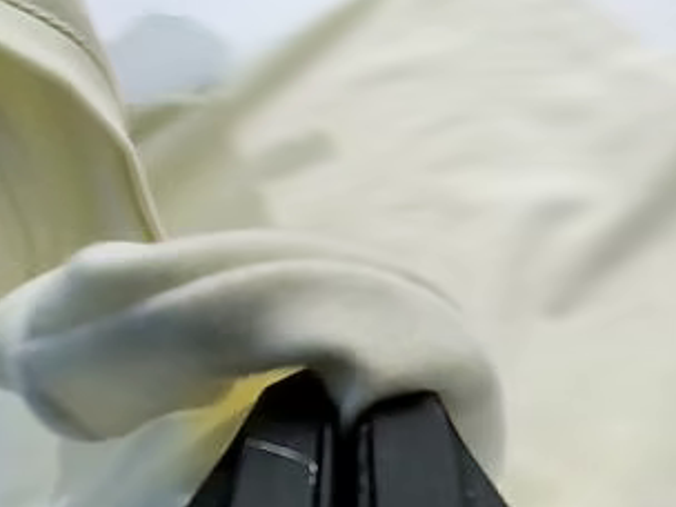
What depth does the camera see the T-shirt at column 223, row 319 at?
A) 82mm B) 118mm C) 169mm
A)
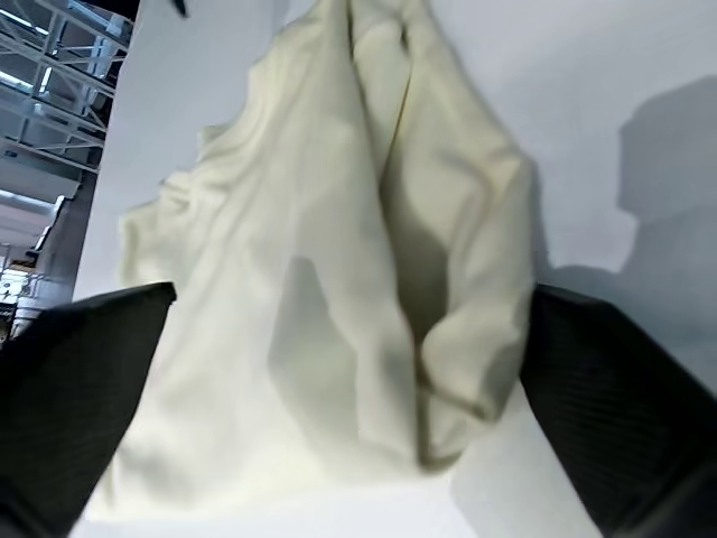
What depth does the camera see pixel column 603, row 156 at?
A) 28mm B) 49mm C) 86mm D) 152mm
C)
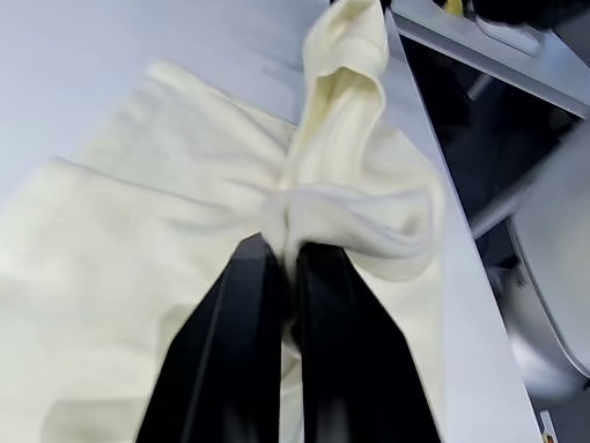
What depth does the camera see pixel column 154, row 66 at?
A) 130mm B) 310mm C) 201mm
B)
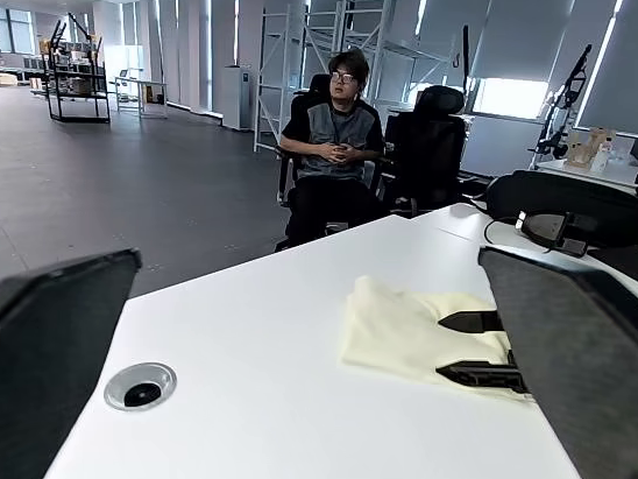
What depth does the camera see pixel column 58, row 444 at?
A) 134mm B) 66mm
B)
